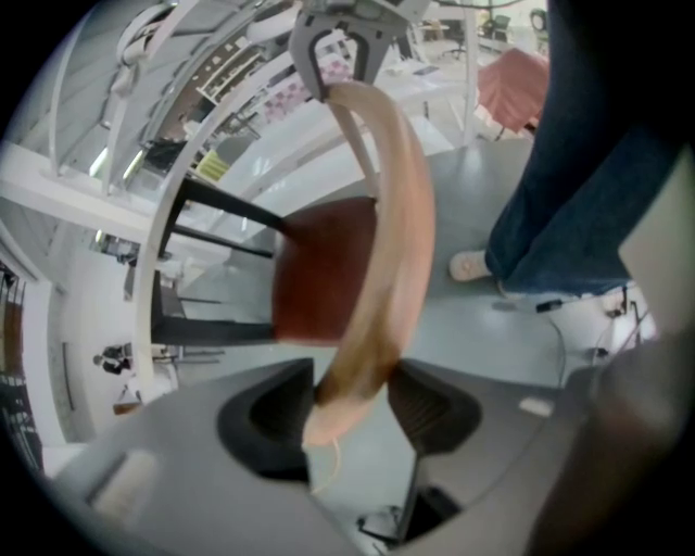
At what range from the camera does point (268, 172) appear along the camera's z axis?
768mm

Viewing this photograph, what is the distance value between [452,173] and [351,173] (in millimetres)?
732

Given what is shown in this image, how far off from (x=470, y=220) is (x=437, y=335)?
1.890 ft

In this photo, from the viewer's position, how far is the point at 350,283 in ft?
1.198

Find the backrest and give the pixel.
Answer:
(391, 250)

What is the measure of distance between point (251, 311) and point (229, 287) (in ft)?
1.340

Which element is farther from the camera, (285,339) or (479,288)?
(479,288)

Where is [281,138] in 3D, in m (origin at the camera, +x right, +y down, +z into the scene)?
(-0.407, -0.864, 0.782)

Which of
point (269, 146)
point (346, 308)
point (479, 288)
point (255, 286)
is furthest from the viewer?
point (255, 286)

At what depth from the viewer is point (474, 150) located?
66.8cm

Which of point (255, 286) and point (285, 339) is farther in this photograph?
point (255, 286)

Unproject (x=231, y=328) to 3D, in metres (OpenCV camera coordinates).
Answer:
(-0.288, 0.125, 0.346)

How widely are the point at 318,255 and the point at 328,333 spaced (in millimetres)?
192

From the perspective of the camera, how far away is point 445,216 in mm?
725

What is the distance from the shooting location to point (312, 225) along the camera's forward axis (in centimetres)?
43.4

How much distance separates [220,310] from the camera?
127.4cm

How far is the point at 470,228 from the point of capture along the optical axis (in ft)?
2.183

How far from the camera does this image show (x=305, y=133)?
2.267 ft
